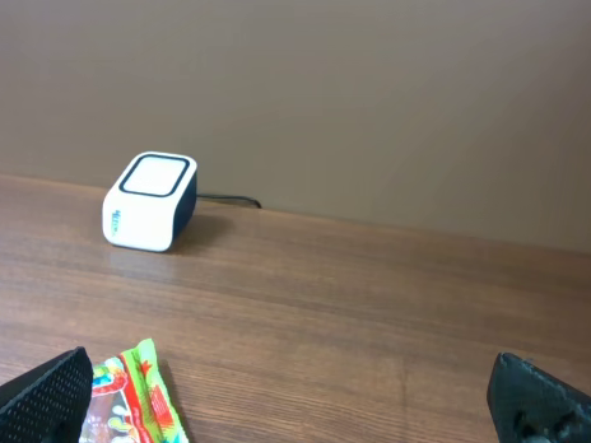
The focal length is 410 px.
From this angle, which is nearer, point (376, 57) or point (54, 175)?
point (376, 57)

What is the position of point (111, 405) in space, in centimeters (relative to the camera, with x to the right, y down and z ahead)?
(-12.0, 12.0, 26.5)

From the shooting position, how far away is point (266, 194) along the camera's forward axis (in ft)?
2.07

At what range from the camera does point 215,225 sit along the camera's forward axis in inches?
22.64

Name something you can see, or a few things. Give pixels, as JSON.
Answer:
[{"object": "thin dark cable", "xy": [249, 199]}]

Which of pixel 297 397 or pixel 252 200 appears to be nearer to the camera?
pixel 297 397

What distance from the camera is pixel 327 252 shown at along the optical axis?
53.5cm

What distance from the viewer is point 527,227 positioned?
59.3cm

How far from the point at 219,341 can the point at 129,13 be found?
45.2 cm

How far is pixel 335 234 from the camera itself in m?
0.58

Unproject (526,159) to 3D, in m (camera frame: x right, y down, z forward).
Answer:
(0.309, -0.083, 0.553)

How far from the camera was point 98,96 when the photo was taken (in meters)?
0.60

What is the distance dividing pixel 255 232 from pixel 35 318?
10.97 inches

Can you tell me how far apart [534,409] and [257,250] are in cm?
45.8

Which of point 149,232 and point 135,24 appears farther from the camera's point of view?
point 135,24

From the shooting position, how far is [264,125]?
58.6cm

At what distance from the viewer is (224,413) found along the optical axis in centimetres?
30.3

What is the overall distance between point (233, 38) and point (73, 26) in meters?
0.23
